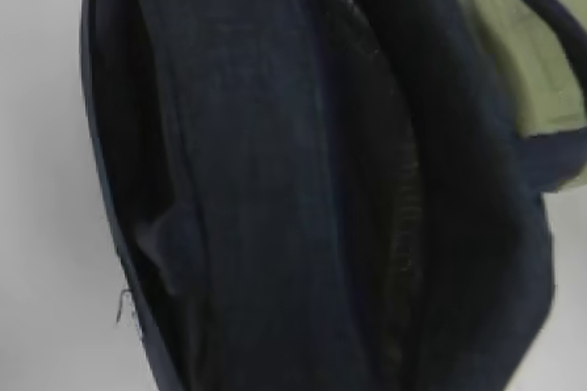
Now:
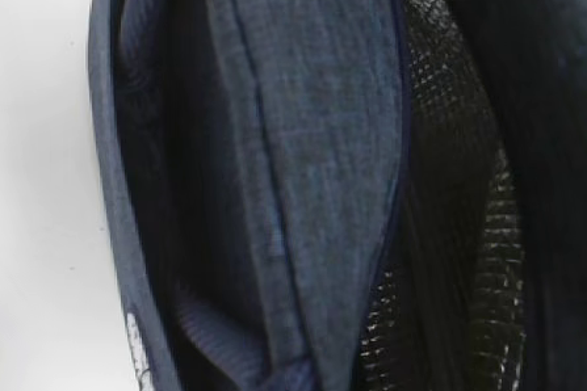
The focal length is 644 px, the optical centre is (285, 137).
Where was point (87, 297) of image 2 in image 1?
[89, 249]
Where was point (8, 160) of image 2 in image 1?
[20, 135]
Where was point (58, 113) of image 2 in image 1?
[61, 94]
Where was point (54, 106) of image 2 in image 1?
[58, 89]
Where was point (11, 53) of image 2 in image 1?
[21, 45]
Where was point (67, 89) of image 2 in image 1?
[69, 74]
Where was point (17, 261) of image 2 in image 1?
[29, 220]
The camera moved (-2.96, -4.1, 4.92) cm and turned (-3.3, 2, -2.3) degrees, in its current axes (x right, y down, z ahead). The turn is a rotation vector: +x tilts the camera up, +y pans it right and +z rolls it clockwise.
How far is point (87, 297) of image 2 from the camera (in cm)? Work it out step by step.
Same point in image 1: (89, 249)
Lens distortion: small
Corrected for the turn = (89, 249) rotated by (3.3, -2, 2.3) degrees = (62, 204)
Parallax in y = 204 − 297 = -93 px
Pixels from centre = 204 − 137 = 67 px
Depth = (focal length × move down − pixels from centre × move ahead) ÷ parallax = (644 × (-4.1) − 67 × 4.92) ÷ (-93) = (-2640.4 − 329.64) ÷ (-93) = -2970.04 ÷ (-93) = 31.9 cm
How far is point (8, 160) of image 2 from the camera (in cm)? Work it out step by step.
Same point in image 1: (20, 135)
Lens distortion: small
Corrected for the turn = (20, 135) rotated by (3.3, -2, 2.3) degrees = (-6, 86)
Parallax in y = 86 − 160 = -74 px
Pixels from centre = 86 − 137 = -51 px
Depth = (focal length × move down − pixels from centre × move ahead) ÷ parallax = (644 × (-4.1) − (-51) × 4.92) ÷ (-74) = (-2640.4 − (-250.92)) ÷ (-74) = -2389.48 ÷ (-74) = 32.3 cm
